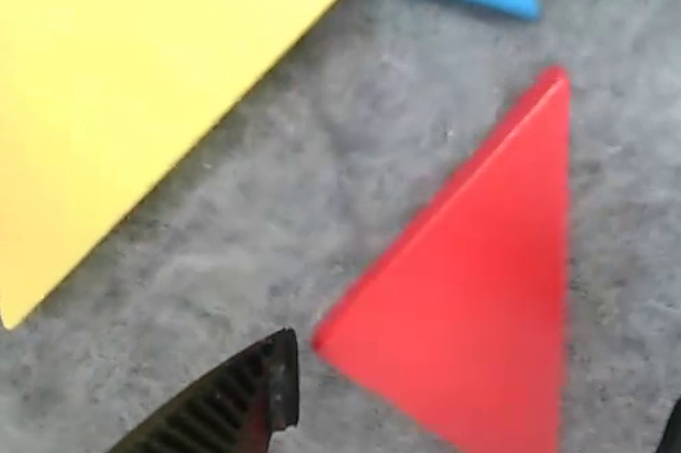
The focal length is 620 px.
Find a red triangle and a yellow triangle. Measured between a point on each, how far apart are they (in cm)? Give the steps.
Red triangle: pixel (448, 329), depth ~ 12.5 cm
Yellow triangle: pixel (87, 70), depth ~ 10.0 cm
Gap in the image plane ~ 7.7 cm
Depth gap = 12.5 - 10.0 = 2.5 cm
Total distance = sqrt(gap in the image plane**2 + depth gap**2) = sqrt(7.7**2 + 2.5**2) = 8.1 cm
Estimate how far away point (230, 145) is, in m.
0.114
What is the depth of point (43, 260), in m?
0.117
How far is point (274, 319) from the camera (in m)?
0.131
